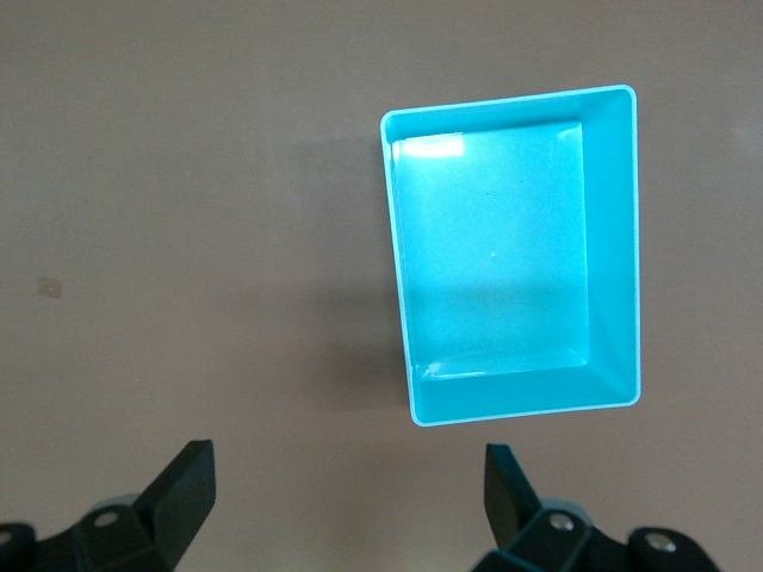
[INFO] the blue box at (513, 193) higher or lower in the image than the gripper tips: higher
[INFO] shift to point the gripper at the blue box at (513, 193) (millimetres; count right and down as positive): 166, -126
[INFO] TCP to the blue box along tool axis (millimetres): 392
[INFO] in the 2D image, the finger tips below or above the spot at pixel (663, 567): above
